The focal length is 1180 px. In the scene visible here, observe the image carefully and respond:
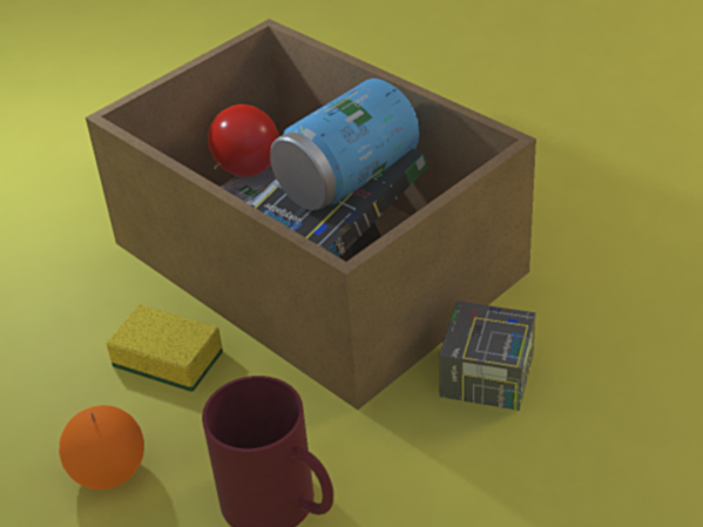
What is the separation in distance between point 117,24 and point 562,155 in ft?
2.31

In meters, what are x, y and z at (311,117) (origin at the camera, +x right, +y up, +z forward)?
(-0.039, 0.142, 1.151)

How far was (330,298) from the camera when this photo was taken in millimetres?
1044

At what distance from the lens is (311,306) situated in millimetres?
1076

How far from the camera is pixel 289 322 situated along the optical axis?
112.2cm

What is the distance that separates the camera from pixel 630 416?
3.574 ft

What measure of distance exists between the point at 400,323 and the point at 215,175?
380 millimetres

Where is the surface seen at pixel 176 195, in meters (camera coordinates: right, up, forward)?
(-0.172, 0.067, 1.156)

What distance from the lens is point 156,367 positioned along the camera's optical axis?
1.14 m

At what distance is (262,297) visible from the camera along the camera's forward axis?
44.72 inches

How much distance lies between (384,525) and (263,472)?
0.13 metres

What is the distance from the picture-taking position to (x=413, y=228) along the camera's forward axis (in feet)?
3.44

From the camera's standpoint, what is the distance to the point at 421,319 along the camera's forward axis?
1.13 m

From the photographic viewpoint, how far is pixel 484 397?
1.10m

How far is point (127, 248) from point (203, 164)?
134 millimetres

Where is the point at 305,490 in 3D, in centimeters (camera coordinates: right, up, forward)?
(-3.9, -19.3, 100.5)

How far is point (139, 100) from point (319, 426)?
0.41 m
